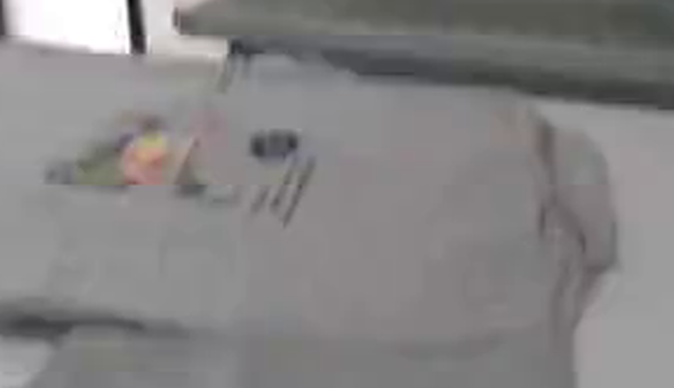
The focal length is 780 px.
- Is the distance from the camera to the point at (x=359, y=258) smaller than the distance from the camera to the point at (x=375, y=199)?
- yep
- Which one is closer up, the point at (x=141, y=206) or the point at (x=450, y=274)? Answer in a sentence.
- Checking the point at (x=141, y=206) against the point at (x=450, y=274), the one with less depth is the point at (x=450, y=274).
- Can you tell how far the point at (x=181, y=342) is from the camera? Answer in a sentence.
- The point at (x=181, y=342) appears at a camera distance of 316 millimeters.
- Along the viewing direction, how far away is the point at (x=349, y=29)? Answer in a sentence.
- The range from the camera to the point at (x=349, y=29) is 1218 millimeters.
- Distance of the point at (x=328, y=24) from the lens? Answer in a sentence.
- The distance between the lens and the point at (x=328, y=24) is 1238 millimeters.
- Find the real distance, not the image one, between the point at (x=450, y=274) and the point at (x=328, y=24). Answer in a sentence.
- The direct distance between the point at (x=450, y=274) and the point at (x=328, y=24) works out to 915 millimeters.
